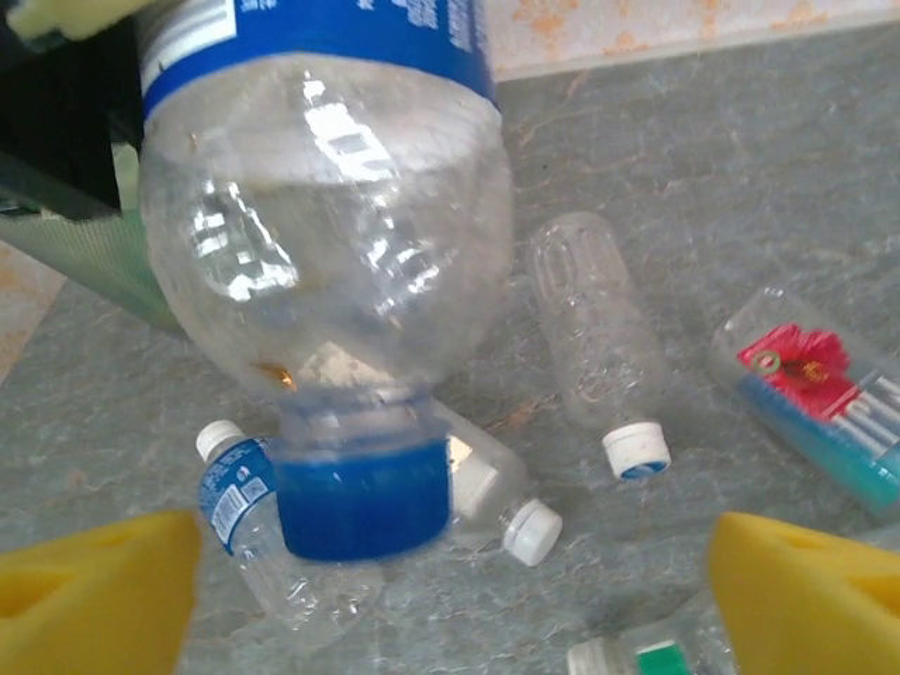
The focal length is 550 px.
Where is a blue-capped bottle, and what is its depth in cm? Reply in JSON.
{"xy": [326, 186], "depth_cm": 8.7}
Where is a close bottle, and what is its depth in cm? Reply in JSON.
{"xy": [317, 601], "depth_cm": 32.9}
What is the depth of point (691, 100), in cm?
44.5
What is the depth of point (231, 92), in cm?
8.7
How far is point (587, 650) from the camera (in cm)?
26.1
